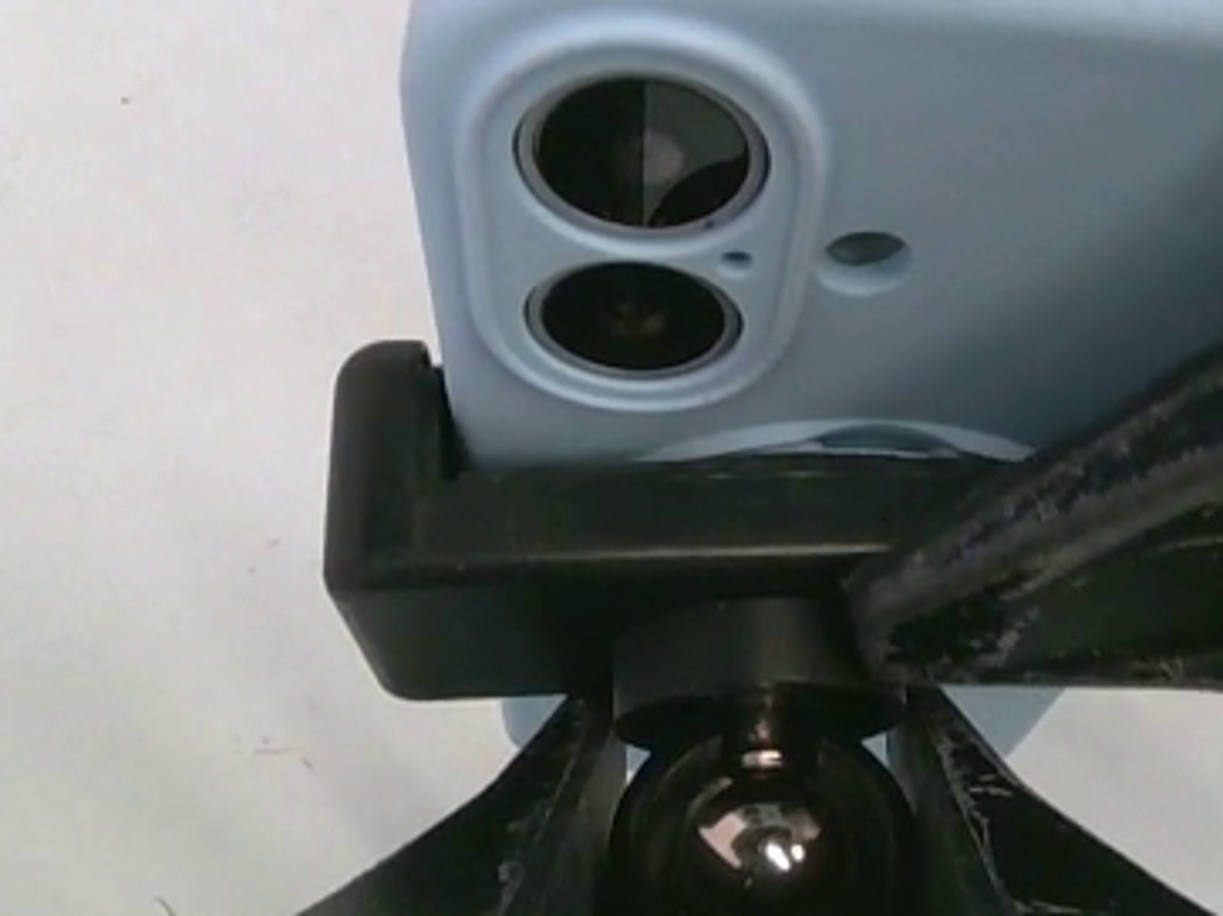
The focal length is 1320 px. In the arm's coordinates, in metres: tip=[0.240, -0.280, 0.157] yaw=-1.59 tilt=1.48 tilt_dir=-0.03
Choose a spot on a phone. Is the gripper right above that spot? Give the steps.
Phone: pixel (810, 149)
Going straight down, the gripper lands at: (763, 668)
Offset right in the picture ≈ -0.007 m, ignoring height (the point only appears right of the landing spot because of the viewpoint)
Offset up in the picture ≈ -0.001 m
Picture right, in the arm's axes = (cos(yaw), sin(yaw)) = (cos(-1.59), sin(-1.59)) = (-0.019, -1.000)
Picture up, in the arm's axes = (-sin(yaw), cos(yaw)) = (1.000, -0.019)
Move = offset right × picture right + offset up × picture up = -0.007 × (-0.019, -1.000) + (-0.001) × (1.000, -0.019) = (-0.001, 0.007) m
Goal = tip + move = (0.240, -0.280) + (-0.001, 0.007) = (0.239, -0.273) m
Length of the move = √((-0.001)² + 0.007²) = 0.007 m
Lined up (within 0.02 m)? 0.007 < 0.02, so yes
